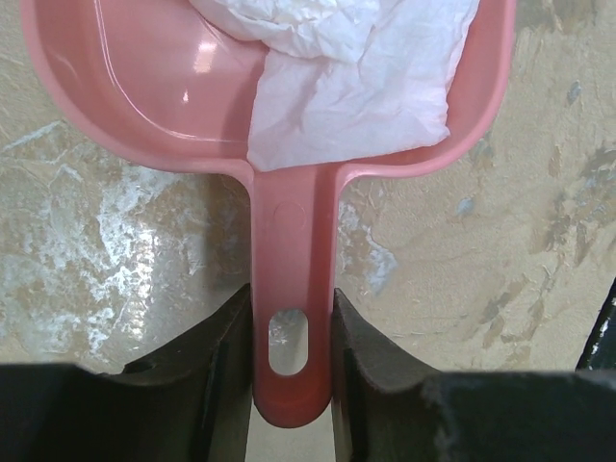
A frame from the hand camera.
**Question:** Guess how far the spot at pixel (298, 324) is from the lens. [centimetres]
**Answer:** 16.7 cm

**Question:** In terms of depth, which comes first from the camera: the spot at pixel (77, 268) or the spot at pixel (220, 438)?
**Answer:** the spot at pixel (220, 438)

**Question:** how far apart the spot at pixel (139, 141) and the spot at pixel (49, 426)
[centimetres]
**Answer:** 9.9 cm

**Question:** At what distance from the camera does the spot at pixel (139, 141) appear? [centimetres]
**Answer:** 11.6 cm

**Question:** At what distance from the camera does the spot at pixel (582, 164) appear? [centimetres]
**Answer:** 17.8 cm

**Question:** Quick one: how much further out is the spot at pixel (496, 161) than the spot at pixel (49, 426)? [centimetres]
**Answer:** 13.3 cm

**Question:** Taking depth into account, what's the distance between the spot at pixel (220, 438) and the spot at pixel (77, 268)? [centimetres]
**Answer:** 9.5 cm

